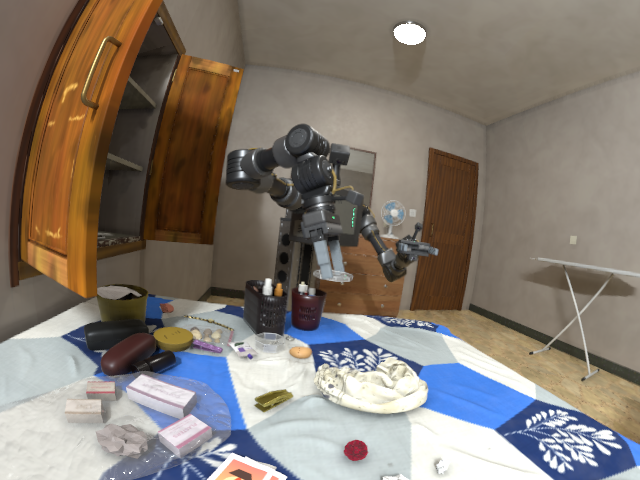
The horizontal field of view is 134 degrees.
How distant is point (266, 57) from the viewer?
2533 millimetres

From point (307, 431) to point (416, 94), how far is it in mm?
3572

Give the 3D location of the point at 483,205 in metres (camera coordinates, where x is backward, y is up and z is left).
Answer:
(-3.335, 0.482, -2.285)

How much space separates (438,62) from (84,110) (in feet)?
9.553

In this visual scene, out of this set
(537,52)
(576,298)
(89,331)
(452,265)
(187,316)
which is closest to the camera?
(89,331)

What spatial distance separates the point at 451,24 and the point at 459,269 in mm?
2871

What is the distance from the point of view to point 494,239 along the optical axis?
3.087 metres

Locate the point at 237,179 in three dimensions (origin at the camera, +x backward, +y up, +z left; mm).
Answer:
(-681, 158, 215)

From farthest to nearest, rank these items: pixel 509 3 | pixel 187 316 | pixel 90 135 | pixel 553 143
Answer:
pixel 553 143
pixel 509 3
pixel 187 316
pixel 90 135

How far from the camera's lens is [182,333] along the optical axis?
1.786ft

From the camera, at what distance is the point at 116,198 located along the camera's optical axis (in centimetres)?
102.4

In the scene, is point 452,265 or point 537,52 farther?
point 452,265

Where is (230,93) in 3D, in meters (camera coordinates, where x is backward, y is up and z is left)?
(-1.216, 0.753, 0.460)

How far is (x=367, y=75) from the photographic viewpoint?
2.728m

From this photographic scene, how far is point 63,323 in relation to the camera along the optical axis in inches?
17.17

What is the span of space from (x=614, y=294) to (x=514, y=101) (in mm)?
2389

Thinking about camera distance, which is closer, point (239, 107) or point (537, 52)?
point (537, 52)

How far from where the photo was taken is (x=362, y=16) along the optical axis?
1738 millimetres

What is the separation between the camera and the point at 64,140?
0.324 m

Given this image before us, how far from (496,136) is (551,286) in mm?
2156

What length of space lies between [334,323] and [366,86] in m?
3.043

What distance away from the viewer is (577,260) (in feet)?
5.940
